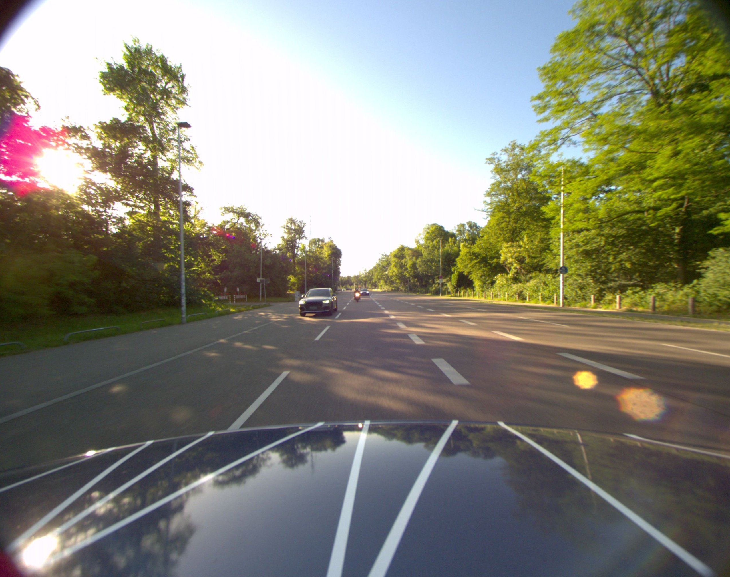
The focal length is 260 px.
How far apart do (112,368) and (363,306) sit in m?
18.1

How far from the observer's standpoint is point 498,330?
916cm

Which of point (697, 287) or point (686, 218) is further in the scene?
point (686, 218)

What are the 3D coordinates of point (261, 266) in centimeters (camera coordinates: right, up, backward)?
(-1493, 317, -3773)

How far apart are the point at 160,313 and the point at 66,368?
13176 millimetres

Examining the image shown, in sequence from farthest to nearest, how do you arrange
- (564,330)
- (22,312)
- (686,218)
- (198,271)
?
(198,271)
(686,218)
(22,312)
(564,330)

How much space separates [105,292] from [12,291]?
3.14m

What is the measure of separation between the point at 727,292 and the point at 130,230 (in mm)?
31712

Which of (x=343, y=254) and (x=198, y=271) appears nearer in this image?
(x=198, y=271)

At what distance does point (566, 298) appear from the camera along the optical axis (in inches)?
750

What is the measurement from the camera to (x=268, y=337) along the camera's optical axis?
9263mm

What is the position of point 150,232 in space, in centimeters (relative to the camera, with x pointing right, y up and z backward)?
(-1721, 445, -2106)

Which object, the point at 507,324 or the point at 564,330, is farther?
the point at 507,324

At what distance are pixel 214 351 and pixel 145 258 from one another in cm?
1454

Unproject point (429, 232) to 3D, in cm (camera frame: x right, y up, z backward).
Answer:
(1838, 1576, -7335)

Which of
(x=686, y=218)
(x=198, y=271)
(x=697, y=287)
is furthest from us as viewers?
(x=198, y=271)

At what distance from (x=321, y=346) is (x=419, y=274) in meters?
67.3

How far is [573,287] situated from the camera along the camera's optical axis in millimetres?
18857

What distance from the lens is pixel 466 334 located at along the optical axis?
28.7 ft

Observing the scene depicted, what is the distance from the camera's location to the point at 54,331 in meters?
11.1

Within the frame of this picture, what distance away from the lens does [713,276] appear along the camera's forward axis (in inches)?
472

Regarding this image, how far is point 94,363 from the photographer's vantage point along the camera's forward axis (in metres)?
6.64

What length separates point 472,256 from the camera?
3532 centimetres
